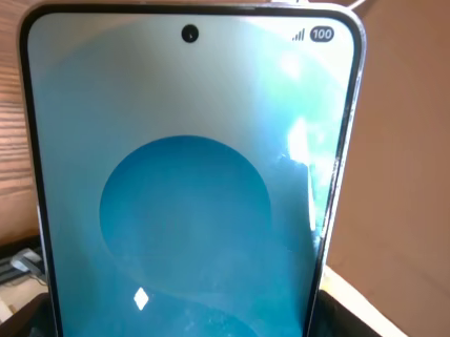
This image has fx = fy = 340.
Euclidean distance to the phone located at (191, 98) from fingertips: 2 inches.
